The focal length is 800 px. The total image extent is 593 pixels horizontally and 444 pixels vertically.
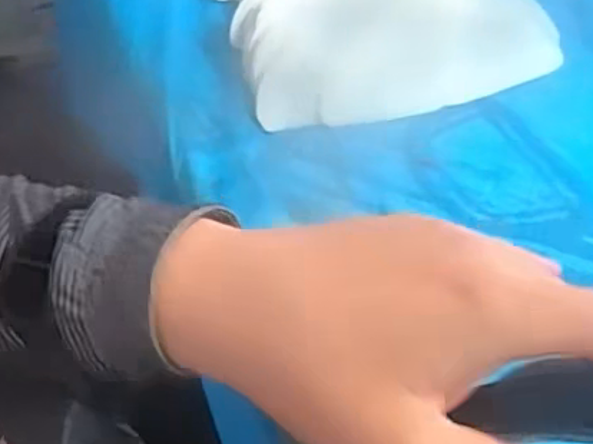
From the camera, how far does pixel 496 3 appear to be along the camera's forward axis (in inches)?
23.77

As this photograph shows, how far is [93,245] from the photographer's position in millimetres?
264

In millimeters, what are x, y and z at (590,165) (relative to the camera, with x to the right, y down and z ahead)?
(188, -37, 532)

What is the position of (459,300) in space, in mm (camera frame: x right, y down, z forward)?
(46, 22, 235)

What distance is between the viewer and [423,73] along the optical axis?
1.884 feet

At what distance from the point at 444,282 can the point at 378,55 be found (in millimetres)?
373

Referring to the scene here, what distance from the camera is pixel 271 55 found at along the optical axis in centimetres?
57.5

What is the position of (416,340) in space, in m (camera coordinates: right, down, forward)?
(0.033, 0.033, 0.233)

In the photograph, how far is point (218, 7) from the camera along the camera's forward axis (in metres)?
0.63

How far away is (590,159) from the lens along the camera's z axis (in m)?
0.54

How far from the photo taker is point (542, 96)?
22.46 inches

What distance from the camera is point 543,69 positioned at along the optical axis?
0.59 m

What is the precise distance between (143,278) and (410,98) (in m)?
0.35

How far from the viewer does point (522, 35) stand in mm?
594

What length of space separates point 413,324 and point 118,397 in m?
0.57

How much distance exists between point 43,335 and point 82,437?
0.156ft
